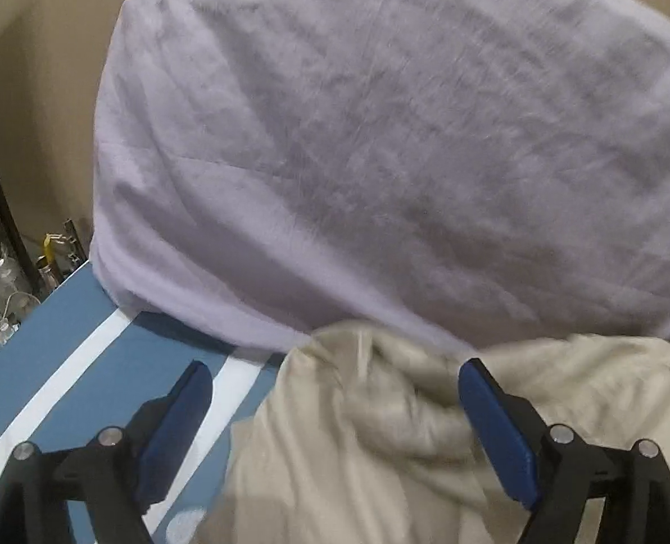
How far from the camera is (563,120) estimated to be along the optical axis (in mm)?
144

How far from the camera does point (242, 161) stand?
0.195 metres

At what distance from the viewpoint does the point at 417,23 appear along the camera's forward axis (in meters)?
0.145

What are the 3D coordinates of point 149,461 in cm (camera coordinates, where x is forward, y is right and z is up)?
(6.6, -4.5, -4.6)

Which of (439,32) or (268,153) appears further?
(268,153)

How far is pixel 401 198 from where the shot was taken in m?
0.180

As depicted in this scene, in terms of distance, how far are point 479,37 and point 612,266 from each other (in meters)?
0.155

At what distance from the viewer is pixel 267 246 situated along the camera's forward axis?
0.206 metres

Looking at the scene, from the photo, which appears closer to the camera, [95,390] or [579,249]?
[579,249]

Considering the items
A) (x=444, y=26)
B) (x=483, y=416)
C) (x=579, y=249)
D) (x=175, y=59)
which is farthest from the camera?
(x=175, y=59)

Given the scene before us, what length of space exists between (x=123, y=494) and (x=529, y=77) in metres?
0.226

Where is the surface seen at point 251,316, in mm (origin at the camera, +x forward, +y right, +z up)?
(242, -60, -32)

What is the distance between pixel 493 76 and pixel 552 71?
0.037 metres

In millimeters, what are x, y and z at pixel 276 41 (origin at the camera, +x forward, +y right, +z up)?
(165, -33, 133)

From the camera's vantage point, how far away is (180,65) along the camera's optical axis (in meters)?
0.192

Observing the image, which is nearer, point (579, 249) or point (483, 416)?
point (483, 416)

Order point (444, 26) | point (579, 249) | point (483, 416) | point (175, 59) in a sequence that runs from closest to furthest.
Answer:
point (483, 416)
point (444, 26)
point (579, 249)
point (175, 59)

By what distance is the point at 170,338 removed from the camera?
25.6 cm

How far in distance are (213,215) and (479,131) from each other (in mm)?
164

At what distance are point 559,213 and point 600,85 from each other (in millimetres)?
83

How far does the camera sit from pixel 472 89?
0.493ft

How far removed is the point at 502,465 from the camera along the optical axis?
0.075 metres

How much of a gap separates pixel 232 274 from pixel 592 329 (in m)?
0.252
